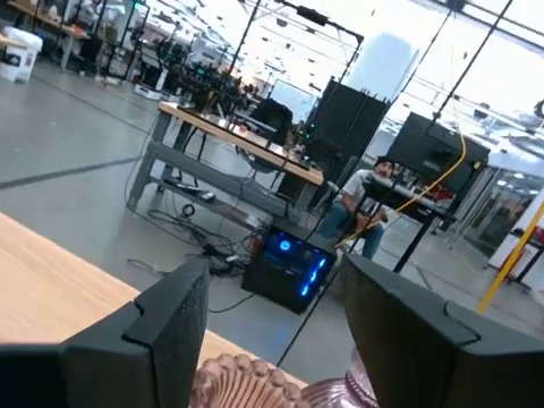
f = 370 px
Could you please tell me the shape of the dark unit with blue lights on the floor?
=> It is box-shaped.
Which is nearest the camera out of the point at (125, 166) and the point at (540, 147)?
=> The point at (125, 166).
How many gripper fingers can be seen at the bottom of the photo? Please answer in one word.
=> Two
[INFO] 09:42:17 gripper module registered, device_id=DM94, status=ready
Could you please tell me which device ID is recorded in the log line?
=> The device ID is DM94.
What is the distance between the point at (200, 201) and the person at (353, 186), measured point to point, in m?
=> Approximately 1.49 m.
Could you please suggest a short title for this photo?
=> Tilted View of a Busy Workshop
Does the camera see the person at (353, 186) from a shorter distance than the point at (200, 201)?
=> No.
